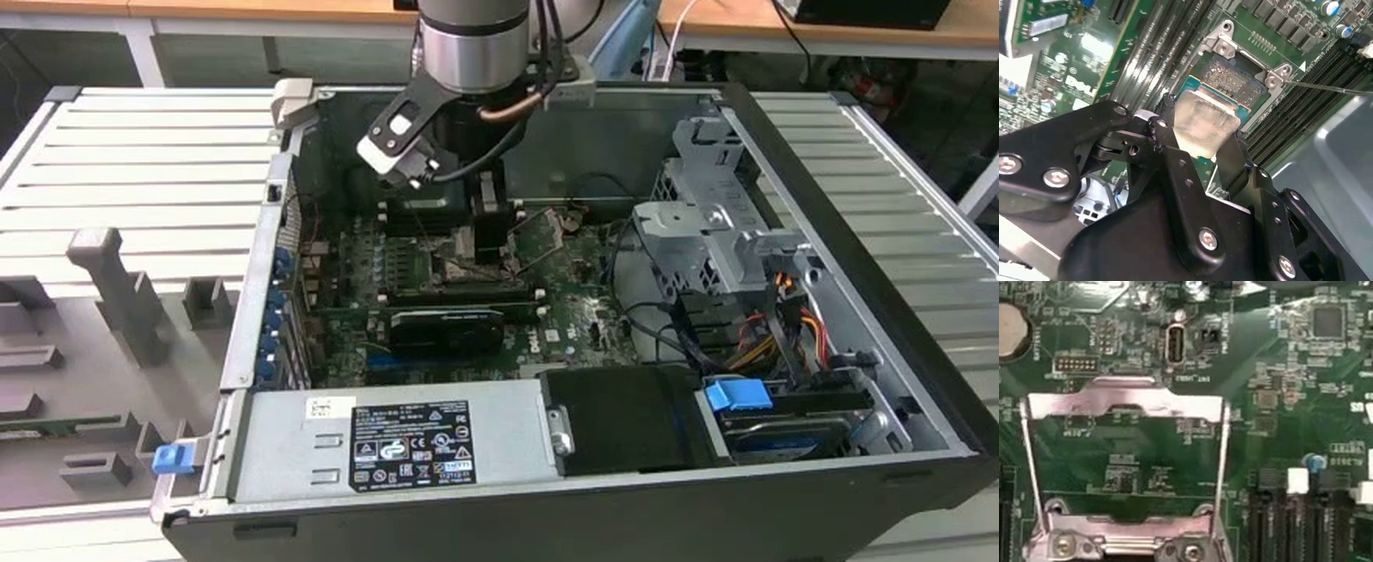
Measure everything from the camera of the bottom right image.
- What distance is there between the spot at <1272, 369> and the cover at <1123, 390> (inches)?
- My estimate is 2.2 in.
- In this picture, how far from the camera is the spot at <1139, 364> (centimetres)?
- I'd estimate 20.9 cm.
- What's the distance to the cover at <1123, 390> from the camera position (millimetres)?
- Estimated at 206 mm.
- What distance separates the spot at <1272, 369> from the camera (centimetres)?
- 21.2 cm from the camera.
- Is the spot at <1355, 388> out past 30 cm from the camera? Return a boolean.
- false
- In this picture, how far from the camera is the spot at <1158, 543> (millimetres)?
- That's 198 mm.
